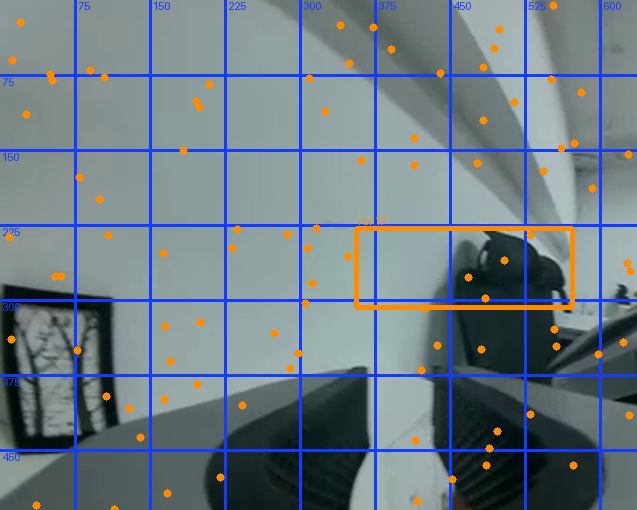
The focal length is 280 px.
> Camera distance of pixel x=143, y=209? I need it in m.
0.294 m
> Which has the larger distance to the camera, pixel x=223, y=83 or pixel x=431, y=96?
pixel x=431, y=96
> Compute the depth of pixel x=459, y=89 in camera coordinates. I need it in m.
0.598 m
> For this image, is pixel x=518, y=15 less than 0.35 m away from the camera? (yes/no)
no
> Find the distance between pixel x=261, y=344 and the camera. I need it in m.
0.395 m
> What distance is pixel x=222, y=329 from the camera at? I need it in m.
0.360 m
